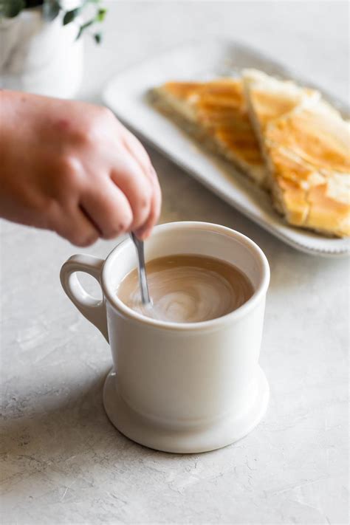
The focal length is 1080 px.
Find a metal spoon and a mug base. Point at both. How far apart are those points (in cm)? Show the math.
Metal spoon: pixel (141, 269), depth ≈ 57.0 cm
Mug base: pixel (183, 436), depth ≈ 58.2 cm
Difference in the image plane ≈ 9.2 cm
Depth difference = 58.2 − 57.0 = 1.2 cm
Distance = √(difference in the image plane² + depth difference²) = √(9.2² + 1.2²) = 9.3 cm
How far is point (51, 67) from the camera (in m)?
0.833
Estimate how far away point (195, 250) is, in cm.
61.1
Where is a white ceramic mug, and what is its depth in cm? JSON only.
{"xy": [173, 355], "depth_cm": 54.6}
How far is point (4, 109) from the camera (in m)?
0.499
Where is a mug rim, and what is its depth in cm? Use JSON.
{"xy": [199, 324], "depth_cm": 53.8}
